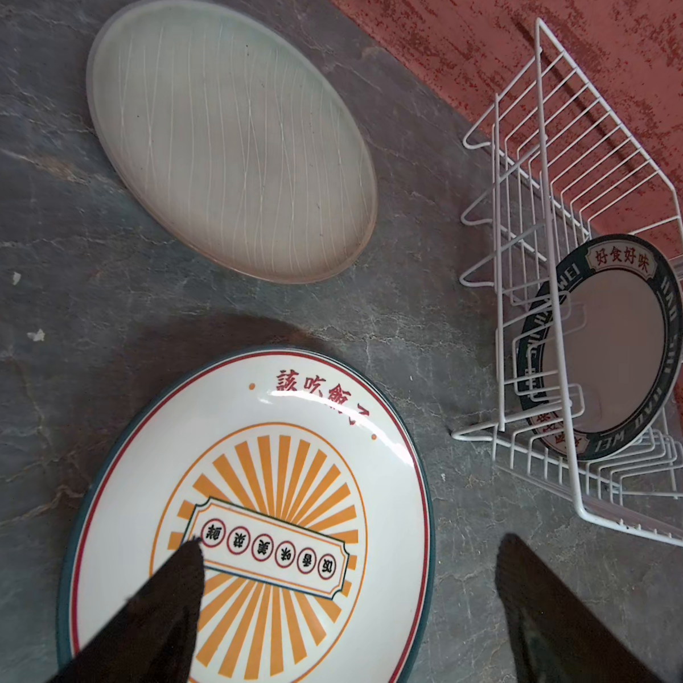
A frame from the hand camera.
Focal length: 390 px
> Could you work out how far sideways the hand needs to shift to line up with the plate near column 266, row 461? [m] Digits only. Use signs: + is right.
-0.049
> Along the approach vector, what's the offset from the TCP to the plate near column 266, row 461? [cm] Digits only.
10.8
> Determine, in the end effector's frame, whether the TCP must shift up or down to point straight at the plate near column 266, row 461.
down
